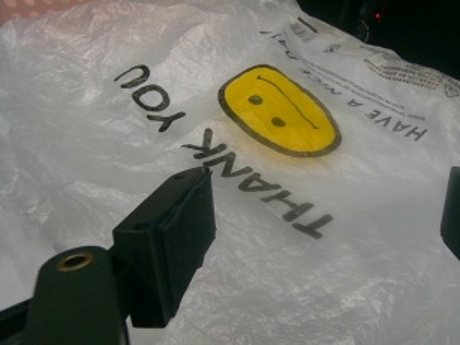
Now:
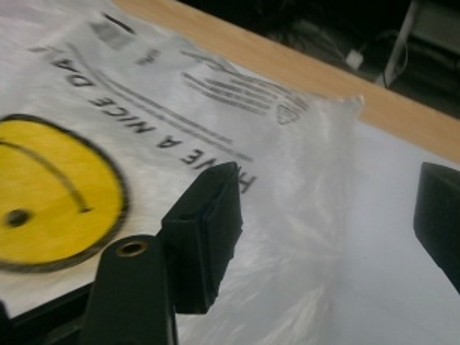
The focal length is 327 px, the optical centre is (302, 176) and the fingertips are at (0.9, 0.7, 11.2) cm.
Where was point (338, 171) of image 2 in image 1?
out of view
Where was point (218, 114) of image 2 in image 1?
[391, 89]
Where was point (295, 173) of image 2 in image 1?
out of view
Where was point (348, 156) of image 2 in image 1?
out of view
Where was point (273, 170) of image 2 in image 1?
[442, 125]
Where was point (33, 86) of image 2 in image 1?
[268, 52]
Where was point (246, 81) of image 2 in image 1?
[417, 67]
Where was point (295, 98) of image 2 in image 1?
[455, 82]
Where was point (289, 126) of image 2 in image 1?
[453, 99]
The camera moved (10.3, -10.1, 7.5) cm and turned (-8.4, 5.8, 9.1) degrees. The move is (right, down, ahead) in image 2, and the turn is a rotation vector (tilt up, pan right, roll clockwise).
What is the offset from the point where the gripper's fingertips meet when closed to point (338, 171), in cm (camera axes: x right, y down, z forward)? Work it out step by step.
Match in image 1: out of view, so can't triangulate
Depth ≈ 24.3 cm
Right of the camera = (x - centre x) × depth / focal length = (338 - 302) × 24.3 / 327 = 2.7 cm
Down from the camera = (y - centre y) × depth / focal length = (171 - 176) × 24.3 / 327 = -0.4 cm
From the fingertips = (right, down, depth) - fingertips = (2.7, -0.4, 24.3) - (0.9, 0.7, 11.2) = (1.8, -1.1, 13.1) cm
Would closing now pinch that exact spot? no
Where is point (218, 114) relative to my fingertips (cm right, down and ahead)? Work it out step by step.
Match in image 1: (391, 89)
Lens distortion: small
Corrected for the turn = (391, 89) rotated by (8.4, -5.8, -9.1) degrees = (341, 27)
Parallax in x = 341 - 218 = 123 px
Pixels from centre = 341 - 302 = 39 px
Depth = (focal length × move right - pixels from centre × move ahead) / parallax = (327 × 10.3 - 39 × 7.5) / 123 = (3368.1 - 292.5) / 123 = 3075.6 / 123 = 25.0 cm
Right of the camera = (x - centre x) × depth / focal length = (218 - 302) × 25.0 / 327 = -6.4 cm
Down from the camera = (y - centre y) × depth / focal length = (114 - 176) × 25.0 / 327 = -4.7 cm
From the fingertips = (right, down, depth) - fingertips = (-6.4, -4.7, 25.0) - (0.9, 0.7, 11.2) = (-7.3, -5.4, 13.8) cm
Would closing now pinch that exact spot? no
